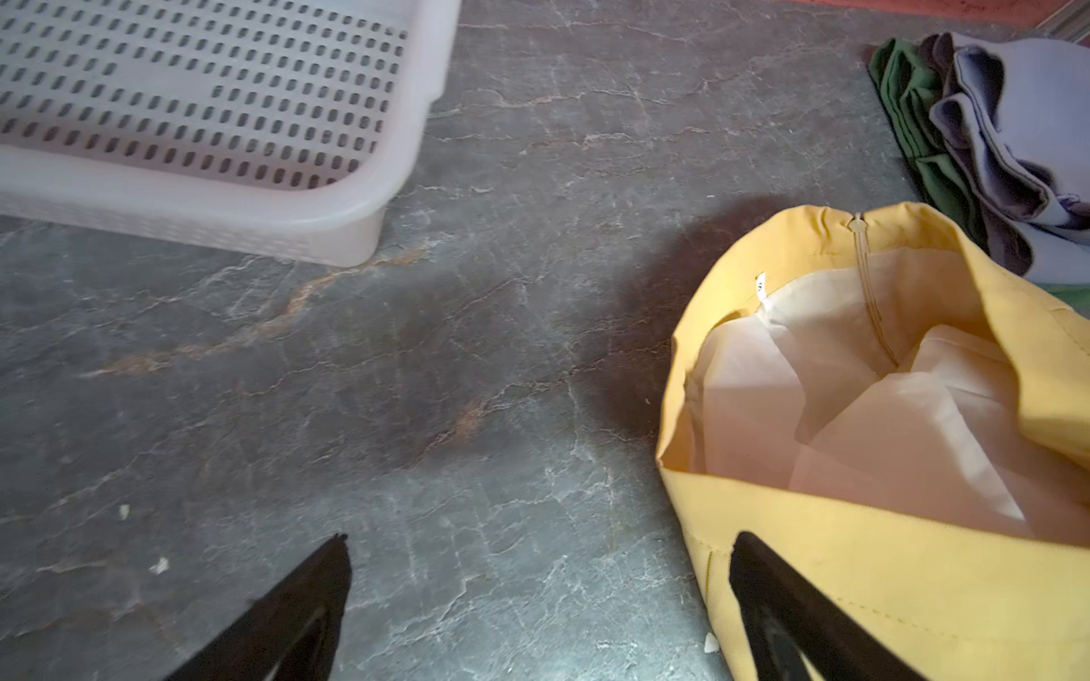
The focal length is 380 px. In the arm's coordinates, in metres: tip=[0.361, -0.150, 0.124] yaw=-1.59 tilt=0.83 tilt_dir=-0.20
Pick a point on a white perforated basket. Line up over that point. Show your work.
White perforated basket: at (225, 123)
Where the gripper would land: (500, 517)
Error right in the image ≈ -0.172 m
Error up in the image ≈ 0.205 m
Image right, in the arm's axes = (cos(yaw), sin(yaw)) = (cos(-1.59), sin(-1.59)) = (-0.019, -1.000)
Image up, in the arm's axes = (-sin(yaw), cos(yaw)) = (1.000, -0.019)
Move = error right × image right + error up × image up = -0.172 × (-0.019, -1.000) + 0.205 × (1.000, -0.019) = (0.208, 0.168) m
Goal = tip + move = (0.361, -0.150) + (0.208, 0.168) = (0.569, 0.018) m
Distance to move = √(0.208² + 0.168²) = 0.267 m
Lined up before moving (within 0.02 m)? 0.267 ≥ 0.02, so no
